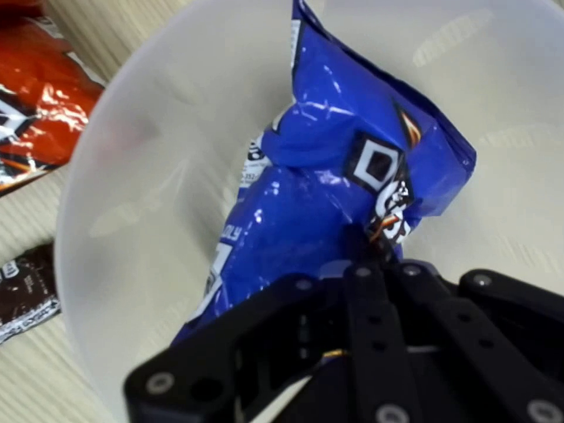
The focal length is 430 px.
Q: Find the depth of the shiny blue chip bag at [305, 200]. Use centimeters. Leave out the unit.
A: 14.7
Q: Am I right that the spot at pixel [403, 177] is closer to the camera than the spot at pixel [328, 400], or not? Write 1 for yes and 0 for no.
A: 0
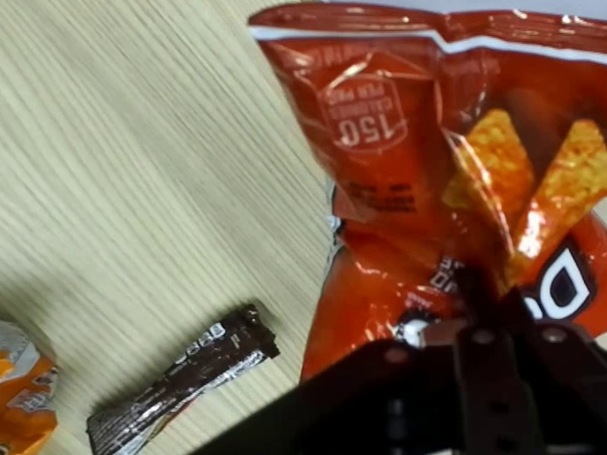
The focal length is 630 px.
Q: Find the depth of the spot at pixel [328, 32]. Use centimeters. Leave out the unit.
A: 12.9
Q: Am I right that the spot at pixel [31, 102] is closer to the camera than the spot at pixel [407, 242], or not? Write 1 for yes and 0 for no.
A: 0
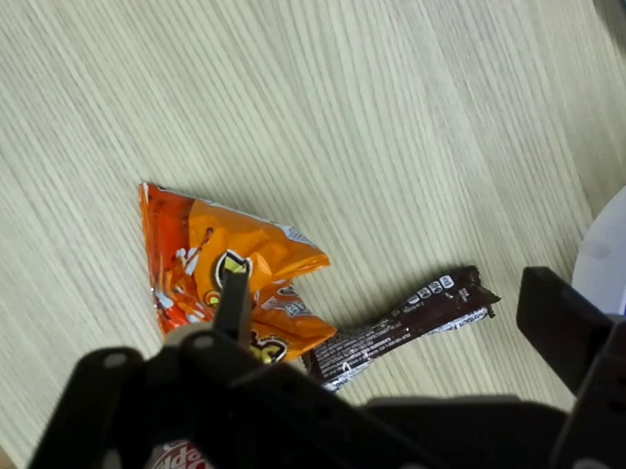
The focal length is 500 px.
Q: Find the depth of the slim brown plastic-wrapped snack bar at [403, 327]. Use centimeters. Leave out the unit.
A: 32.5
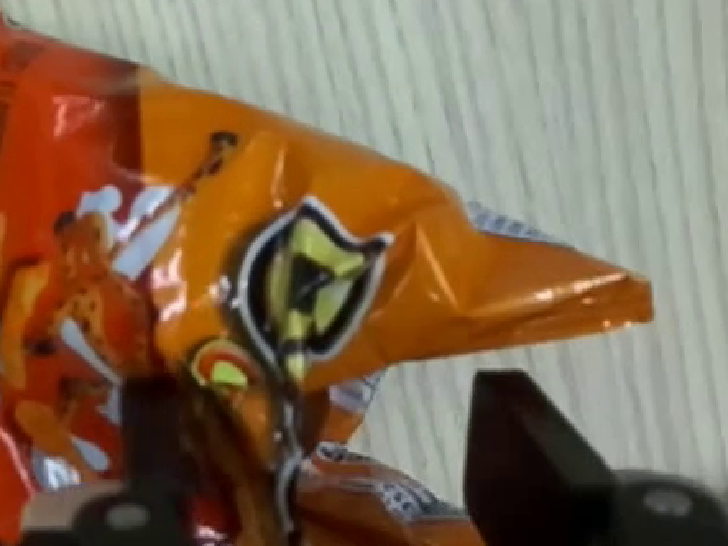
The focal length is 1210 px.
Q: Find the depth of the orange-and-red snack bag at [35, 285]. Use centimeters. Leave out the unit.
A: 17.6
